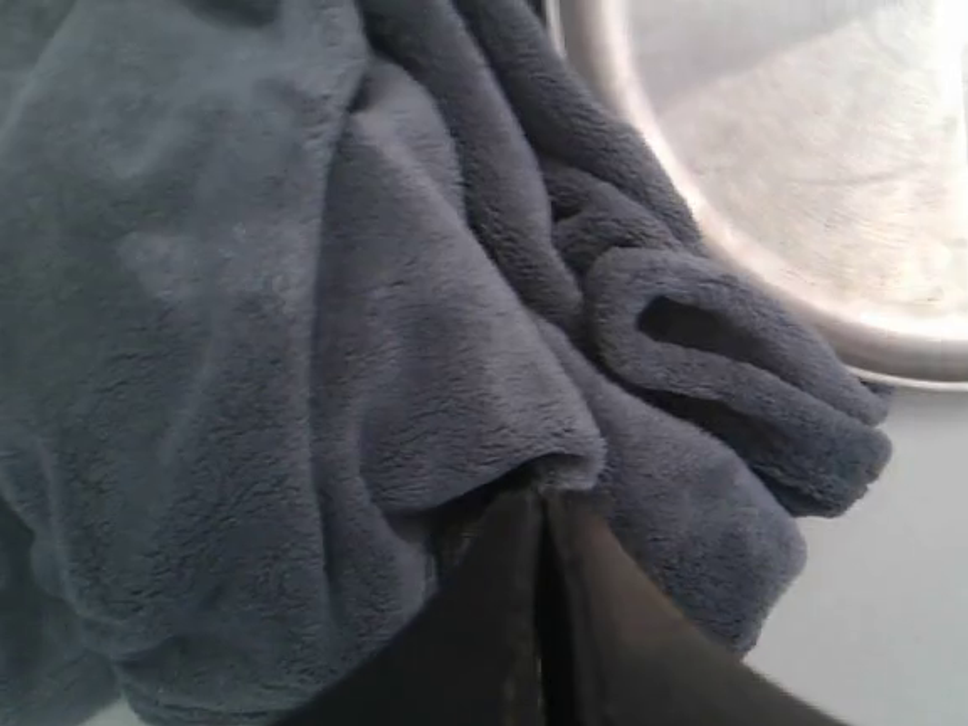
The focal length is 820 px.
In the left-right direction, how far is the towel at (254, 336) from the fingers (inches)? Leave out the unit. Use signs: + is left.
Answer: 2.6
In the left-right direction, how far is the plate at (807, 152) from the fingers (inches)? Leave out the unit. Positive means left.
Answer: -3.4
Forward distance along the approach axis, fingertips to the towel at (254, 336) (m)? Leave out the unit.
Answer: 0.081
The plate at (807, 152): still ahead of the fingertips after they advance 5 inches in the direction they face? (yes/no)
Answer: Yes.
